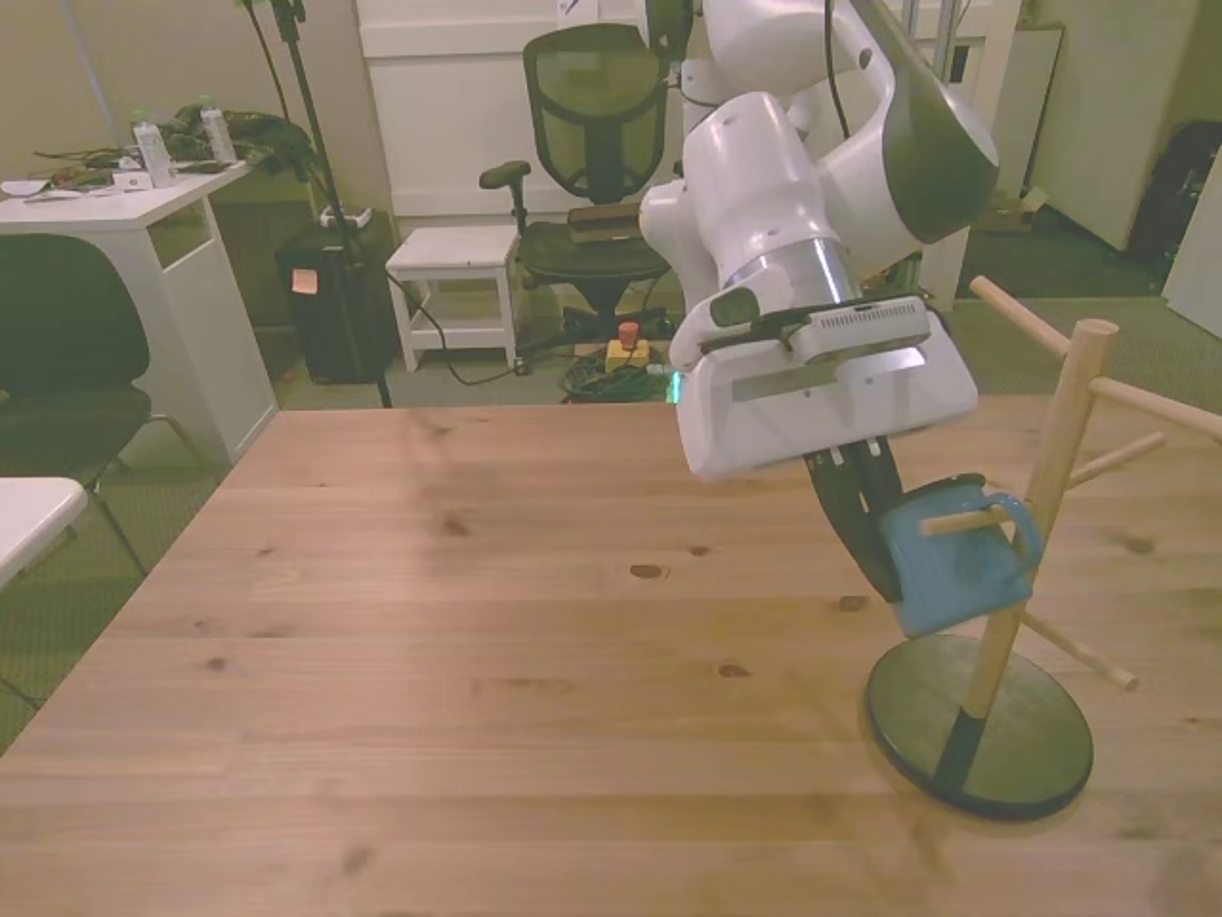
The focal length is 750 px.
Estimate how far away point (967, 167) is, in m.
0.480
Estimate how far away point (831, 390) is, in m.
0.475
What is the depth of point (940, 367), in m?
0.496
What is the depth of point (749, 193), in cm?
48.5
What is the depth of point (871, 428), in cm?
47.5
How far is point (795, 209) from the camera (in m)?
0.484
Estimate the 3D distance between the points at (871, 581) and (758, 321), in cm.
17.6
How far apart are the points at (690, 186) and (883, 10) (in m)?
0.200
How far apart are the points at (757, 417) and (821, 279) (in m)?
0.096
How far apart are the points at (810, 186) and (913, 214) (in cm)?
7.4
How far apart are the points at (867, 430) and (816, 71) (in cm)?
35.3
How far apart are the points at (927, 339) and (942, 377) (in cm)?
2.8
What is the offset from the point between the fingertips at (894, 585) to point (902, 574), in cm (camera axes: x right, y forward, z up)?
0.2, -0.8, 0.8
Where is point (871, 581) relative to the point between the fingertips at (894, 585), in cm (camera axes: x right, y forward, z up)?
-1.3, 0.4, 0.2
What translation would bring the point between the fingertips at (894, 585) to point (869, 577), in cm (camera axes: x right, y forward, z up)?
-1.4, 0.5, 0.4
